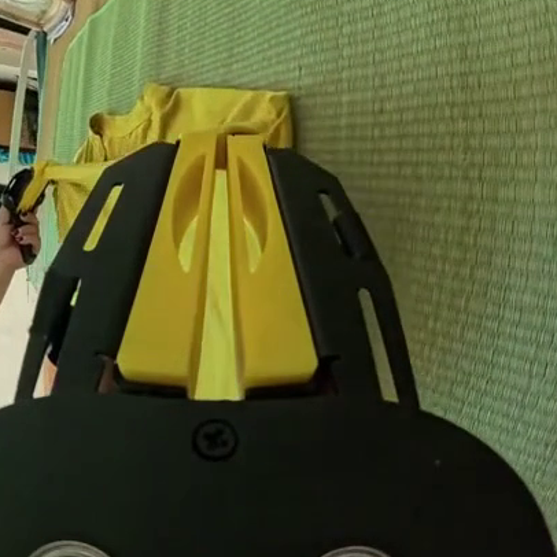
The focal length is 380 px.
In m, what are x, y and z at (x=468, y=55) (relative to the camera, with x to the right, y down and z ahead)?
(0.100, -0.101, 0.158)

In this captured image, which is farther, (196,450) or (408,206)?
(408,206)

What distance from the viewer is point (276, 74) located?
254 millimetres

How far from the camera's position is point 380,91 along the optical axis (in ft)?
0.651

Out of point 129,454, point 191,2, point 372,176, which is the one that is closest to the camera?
point 129,454

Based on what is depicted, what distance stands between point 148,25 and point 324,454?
20.71 inches

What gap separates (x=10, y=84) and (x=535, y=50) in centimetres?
295.5

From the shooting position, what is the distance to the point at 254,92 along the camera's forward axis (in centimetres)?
26.0

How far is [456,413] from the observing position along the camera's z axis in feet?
0.637

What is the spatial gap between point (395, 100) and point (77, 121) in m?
0.735

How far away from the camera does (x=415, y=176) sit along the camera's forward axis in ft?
0.638

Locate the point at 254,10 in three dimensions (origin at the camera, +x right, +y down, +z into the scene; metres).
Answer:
(-0.014, -0.216, 0.261)

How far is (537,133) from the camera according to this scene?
0.473ft

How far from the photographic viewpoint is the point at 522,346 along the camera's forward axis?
0.166 metres

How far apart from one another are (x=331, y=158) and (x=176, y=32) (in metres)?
0.275

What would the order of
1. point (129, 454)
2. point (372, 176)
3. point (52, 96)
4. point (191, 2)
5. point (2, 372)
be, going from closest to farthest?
point (129, 454)
point (372, 176)
point (191, 2)
point (52, 96)
point (2, 372)

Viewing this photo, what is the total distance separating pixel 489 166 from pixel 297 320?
0.468ft

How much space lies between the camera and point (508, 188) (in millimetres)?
160

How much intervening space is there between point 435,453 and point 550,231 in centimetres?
13.7

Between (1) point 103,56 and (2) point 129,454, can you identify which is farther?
(1) point 103,56

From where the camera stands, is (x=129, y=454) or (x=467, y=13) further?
(x=467, y=13)

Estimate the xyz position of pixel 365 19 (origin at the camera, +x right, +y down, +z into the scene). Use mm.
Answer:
(59, -150, 194)

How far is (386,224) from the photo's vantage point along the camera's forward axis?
0.698 feet
